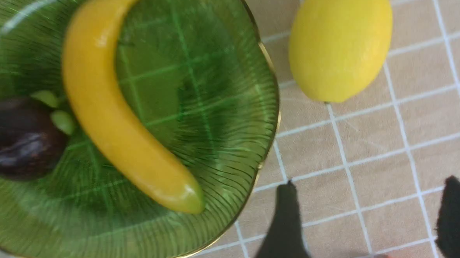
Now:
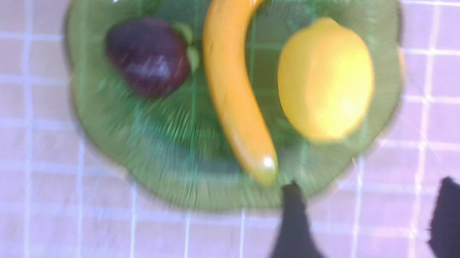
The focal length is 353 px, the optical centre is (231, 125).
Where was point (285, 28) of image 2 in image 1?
[157, 52]
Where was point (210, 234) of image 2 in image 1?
out of view
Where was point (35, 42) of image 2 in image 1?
out of view
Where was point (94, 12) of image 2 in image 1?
out of view
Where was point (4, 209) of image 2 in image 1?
out of view
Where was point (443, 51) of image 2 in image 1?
hidden
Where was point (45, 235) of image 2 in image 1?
out of view
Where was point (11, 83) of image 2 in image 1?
out of view
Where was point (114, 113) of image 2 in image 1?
[13, 195]
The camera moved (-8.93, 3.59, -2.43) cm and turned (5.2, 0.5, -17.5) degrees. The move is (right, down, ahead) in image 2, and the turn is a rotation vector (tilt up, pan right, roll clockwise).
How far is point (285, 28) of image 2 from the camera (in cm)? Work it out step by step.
Match in image 1: (157, 52)
Lens distortion: small
With the camera's turn undone = (157, 52) rotated by (-5.2, -0.5, 17.5) degrees = (175, 65)
Parallax in x = 175 - 285 = -110 px
Pixels from centre = 175 - 231 = -56 px
Depth = (focal length × move right - pixels from centre × move ahead) / parallax = (353 × (-8.93) - (-56) × (-2.43)) / (-110) = (-3152.29 - 136.08) / (-110) = -3288.37 / (-110) = 29.9 cm
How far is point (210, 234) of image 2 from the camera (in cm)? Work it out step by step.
Match in image 1: out of view, so can't triangulate
Depth by eye ≈ 32.2 cm
